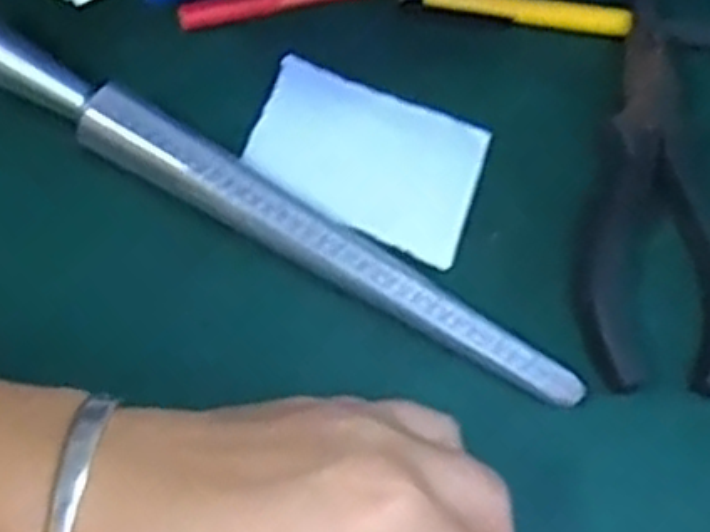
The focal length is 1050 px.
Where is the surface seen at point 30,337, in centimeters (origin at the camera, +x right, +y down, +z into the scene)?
(-10.9, 2.4, 34.3)

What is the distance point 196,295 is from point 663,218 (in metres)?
0.16

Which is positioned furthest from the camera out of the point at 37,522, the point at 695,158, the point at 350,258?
the point at 695,158

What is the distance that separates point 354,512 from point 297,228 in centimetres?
11.4

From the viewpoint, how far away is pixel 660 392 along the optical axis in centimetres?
34.8

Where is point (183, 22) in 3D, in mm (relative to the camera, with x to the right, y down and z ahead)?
(-61, -86, 367)

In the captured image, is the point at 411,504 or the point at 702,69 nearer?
the point at 411,504

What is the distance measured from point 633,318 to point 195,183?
0.491ft

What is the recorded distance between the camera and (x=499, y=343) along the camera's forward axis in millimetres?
340

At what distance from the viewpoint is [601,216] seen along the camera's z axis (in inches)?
14.22

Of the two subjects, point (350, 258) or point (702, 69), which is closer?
point (350, 258)

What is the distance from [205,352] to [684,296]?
0.16m

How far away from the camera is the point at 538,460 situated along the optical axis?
0.34m

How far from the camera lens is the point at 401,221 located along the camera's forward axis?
36.1cm

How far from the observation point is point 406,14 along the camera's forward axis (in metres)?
0.38

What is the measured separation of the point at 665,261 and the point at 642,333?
0.03 meters

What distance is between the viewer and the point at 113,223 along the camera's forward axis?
1.148 ft

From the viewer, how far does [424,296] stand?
339mm

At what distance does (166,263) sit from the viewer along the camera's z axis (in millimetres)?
348

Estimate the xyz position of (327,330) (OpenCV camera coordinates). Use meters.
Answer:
(-0.009, 0.021, 0.346)

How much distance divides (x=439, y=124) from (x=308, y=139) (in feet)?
0.15

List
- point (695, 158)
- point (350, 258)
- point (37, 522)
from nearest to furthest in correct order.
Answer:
point (37, 522), point (350, 258), point (695, 158)
